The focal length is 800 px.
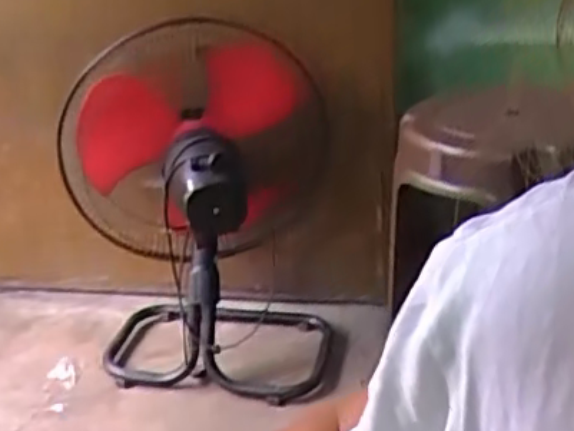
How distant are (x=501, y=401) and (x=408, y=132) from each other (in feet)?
3.066

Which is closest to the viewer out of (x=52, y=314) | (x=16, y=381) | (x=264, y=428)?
(x=264, y=428)

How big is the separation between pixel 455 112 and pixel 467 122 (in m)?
0.070

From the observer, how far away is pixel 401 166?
1.168 metres

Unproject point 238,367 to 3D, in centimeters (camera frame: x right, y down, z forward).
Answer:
(-8.4, 26.2, 137.9)

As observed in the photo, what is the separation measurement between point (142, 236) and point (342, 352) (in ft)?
1.345

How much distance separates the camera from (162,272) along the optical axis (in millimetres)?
1592

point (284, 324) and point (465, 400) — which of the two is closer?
point (465, 400)

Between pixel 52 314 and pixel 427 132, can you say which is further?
pixel 52 314

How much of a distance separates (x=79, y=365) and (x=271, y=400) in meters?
0.344

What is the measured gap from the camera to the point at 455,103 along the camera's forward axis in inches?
45.66

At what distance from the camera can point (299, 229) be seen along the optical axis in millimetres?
1529

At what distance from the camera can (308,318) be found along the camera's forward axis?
4.897ft

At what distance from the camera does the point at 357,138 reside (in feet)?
4.815

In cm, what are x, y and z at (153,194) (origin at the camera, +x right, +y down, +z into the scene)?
(-24.8, -4.0, 148.2)

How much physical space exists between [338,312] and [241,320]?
0.184 metres

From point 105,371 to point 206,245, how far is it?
300 mm

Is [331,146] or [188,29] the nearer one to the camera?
[188,29]

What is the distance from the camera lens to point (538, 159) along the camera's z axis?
1.056 meters

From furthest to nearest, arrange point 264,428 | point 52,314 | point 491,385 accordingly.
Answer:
point 52,314 > point 264,428 > point 491,385

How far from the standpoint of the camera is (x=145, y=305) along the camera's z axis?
1.564 metres

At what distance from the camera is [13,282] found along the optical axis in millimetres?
1683

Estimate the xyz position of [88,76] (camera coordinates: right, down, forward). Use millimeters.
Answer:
(-297, -208, 1185)
